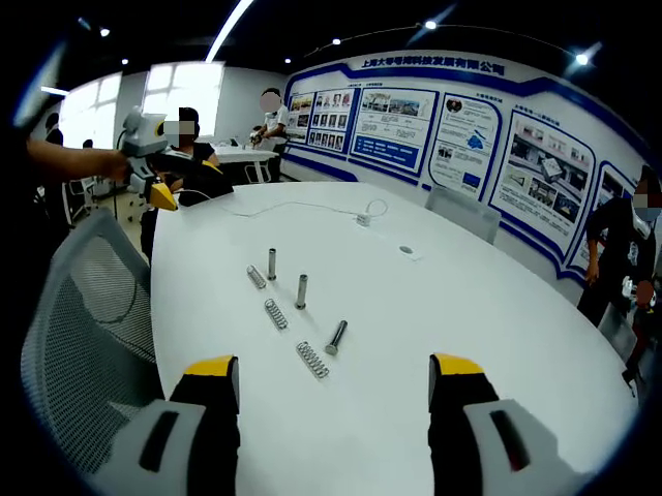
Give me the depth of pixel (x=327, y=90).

2.857 m

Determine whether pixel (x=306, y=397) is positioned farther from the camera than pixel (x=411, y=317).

no

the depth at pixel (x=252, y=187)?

0.840 m

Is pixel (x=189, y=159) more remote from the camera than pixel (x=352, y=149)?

no

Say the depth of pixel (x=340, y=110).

2.778 m

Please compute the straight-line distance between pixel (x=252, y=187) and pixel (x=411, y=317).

0.788 m

